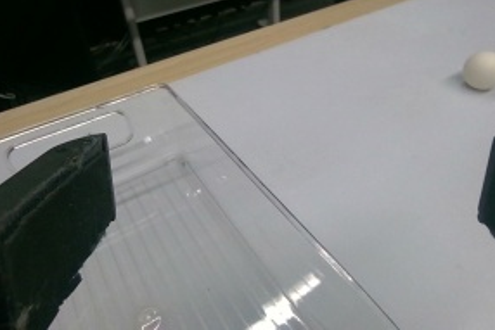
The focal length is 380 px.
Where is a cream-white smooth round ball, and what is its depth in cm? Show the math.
Pixel: (483, 71)
Opposite edges: (484, 52), (484, 88)
Span in pixels = 88 - 52 = 36 px
True span ≈ 3.8 cm
Depth = focal length × true span / span in pixels = 380 × 3.8 / 36 = 40.1 cm
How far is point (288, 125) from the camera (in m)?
0.375
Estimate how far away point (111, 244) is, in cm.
27.5
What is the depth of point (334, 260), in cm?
25.8
